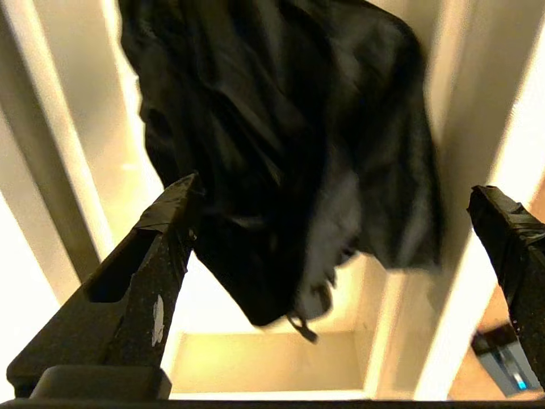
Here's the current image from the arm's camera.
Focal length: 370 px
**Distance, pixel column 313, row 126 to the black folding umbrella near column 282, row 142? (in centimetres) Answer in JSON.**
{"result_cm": 1.7}

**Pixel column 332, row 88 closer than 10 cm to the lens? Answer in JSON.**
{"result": false}

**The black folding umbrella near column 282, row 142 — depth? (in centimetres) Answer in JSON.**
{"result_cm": 18.1}

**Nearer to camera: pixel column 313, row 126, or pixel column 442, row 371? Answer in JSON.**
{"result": "pixel column 313, row 126"}

